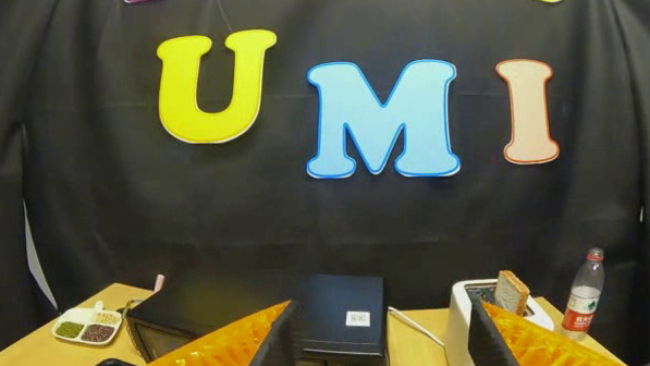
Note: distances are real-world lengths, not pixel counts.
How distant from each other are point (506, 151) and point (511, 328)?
2.702 feet

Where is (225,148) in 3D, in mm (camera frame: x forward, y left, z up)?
(857, 248, 94)

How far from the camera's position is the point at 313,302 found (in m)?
0.47

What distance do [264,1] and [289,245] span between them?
730 mm

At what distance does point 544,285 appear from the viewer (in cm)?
82.0

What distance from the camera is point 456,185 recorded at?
2.724 feet

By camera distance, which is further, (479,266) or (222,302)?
(479,266)

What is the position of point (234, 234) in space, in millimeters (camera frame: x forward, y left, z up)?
(864, 228, -146)

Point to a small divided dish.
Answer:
(89, 327)

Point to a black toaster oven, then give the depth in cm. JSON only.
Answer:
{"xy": [327, 357], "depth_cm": 34.2}

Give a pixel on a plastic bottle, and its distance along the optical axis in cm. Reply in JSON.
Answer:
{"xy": [583, 295], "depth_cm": 50.1}

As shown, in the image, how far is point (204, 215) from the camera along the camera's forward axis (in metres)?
0.86

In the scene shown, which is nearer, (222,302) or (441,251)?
(222,302)

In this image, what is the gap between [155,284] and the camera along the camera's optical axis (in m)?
0.87

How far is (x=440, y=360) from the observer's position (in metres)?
0.56

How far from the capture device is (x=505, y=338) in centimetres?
10.0

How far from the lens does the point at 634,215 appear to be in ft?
2.26

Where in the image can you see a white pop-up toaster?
(461,342)

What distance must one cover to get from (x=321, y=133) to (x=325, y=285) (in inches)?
17.69

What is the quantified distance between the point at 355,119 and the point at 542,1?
70.9 cm

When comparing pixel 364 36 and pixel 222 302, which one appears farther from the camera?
pixel 364 36
